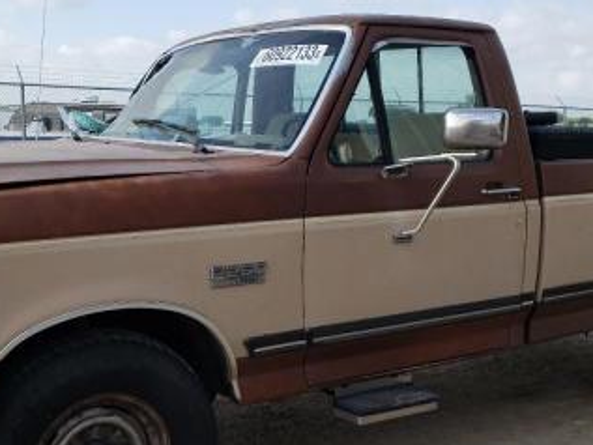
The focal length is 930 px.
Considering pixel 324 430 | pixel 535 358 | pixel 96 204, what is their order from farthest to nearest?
pixel 535 358
pixel 324 430
pixel 96 204

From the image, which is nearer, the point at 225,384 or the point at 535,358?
the point at 225,384

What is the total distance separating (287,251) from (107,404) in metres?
0.88

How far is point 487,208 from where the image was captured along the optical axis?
4178mm

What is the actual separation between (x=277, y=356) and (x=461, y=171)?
1197 mm

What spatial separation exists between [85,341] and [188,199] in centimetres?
61

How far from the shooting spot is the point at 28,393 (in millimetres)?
3022

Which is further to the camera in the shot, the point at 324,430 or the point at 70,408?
the point at 324,430

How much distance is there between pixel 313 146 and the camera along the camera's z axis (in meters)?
3.67

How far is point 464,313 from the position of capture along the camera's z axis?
4160 millimetres

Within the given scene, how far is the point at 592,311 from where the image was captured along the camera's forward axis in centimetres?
479

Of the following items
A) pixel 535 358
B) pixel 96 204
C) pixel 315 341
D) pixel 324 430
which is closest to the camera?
pixel 96 204

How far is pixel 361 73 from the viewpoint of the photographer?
389 cm

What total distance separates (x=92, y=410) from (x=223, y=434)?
1.73 meters

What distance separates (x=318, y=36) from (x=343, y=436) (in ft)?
6.81

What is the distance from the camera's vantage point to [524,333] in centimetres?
450

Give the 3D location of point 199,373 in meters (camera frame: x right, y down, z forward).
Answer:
(-0.39, 0.60, 3.65)

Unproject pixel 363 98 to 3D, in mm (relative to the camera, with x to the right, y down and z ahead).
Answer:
(280, -513, 3879)

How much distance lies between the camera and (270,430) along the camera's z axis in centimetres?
490

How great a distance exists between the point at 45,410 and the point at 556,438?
2.90 m

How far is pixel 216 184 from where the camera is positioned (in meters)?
3.38

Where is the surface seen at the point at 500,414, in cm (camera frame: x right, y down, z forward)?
(117, 110, 525)

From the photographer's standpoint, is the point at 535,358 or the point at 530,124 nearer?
the point at 530,124
